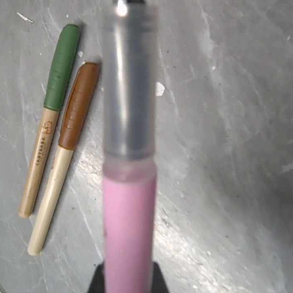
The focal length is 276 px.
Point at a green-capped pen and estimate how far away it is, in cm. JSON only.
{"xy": [48, 120], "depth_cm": 19.9}
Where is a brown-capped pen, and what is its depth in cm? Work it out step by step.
Location: (63, 159)
Edge pixels: (31, 254), (91, 62)
Size in the image = √((91 − 31)² + (254 − 62)²) = 201 px
Actual size ≈ 13.8 cm
Distance = focal length × actual size / size in the image = 276 × 13.8 / 201 = 18.9 cm
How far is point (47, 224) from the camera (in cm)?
20.1
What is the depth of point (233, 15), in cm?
16.5
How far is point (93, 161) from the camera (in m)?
0.20
